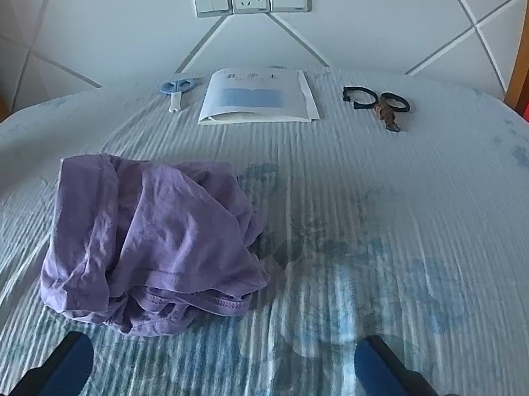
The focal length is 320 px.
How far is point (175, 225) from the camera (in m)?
0.233
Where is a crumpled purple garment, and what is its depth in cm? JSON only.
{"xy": [150, 247], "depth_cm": 23.4}
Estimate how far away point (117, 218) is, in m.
0.251
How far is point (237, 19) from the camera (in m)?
0.580
